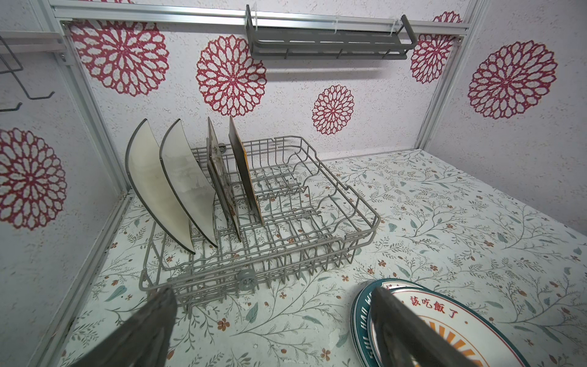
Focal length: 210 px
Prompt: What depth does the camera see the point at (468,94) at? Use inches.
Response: About 29.7 inches.

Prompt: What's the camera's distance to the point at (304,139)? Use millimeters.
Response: About 737 millimeters.

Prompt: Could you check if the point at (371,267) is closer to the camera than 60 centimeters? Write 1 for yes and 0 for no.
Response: 1

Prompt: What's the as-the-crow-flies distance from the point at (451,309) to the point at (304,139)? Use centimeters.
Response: About 55.9 centimeters.

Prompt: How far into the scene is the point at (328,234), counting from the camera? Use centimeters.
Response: About 49.5 centimeters.

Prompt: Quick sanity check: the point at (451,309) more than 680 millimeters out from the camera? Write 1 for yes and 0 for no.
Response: 0

